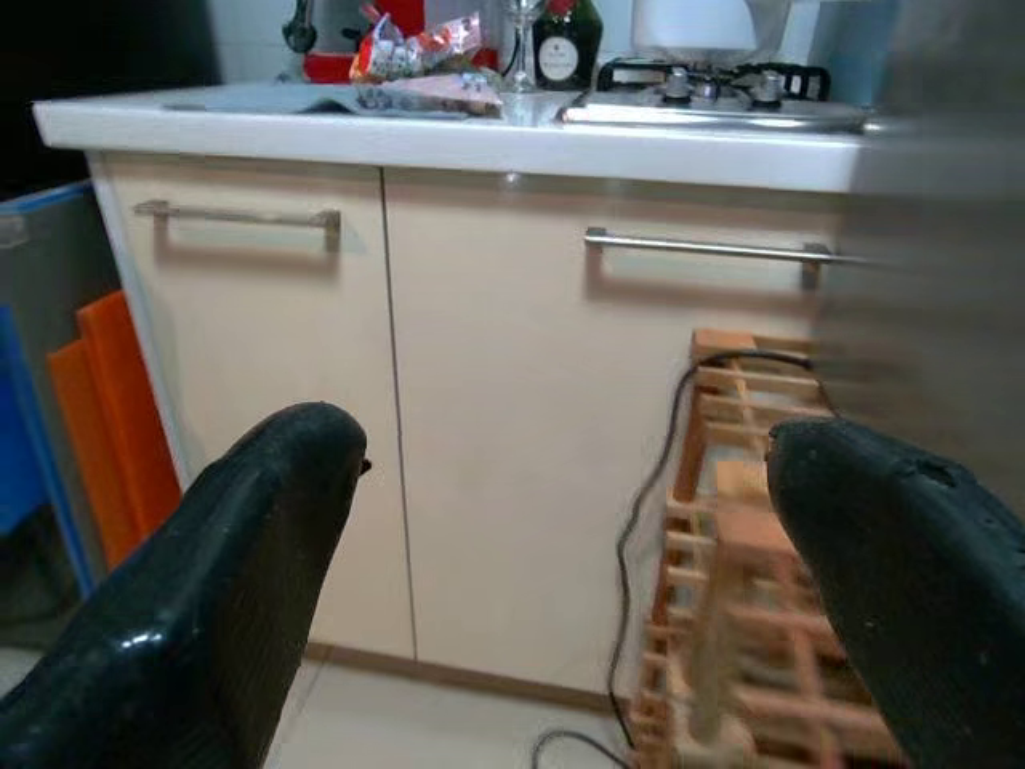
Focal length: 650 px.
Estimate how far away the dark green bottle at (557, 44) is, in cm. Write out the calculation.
Physical span ≈ 9.2 cm
Opposite edges: (534, 44), (599, 44)
Apparent span = 599 - 534 = 65 px
Distance = focal length * physical span / apparent span = 650 * 9.2 / 65 = 92.0 cm
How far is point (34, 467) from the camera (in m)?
0.70
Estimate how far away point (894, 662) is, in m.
0.07
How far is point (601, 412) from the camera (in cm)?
63.2
